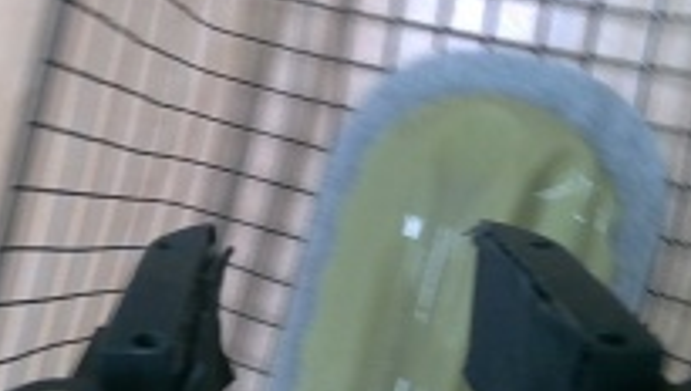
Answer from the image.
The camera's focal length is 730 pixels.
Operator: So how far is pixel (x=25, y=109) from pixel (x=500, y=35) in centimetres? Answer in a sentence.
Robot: The distance of pixel (x=25, y=109) from pixel (x=500, y=35) is about 15.3 cm.
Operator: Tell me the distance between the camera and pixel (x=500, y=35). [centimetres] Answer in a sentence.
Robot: The picture puts pixel (x=500, y=35) at a depth of 19.8 cm.
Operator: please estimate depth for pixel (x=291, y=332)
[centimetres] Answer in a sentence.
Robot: The picture puts pixel (x=291, y=332) at a depth of 18.7 cm.
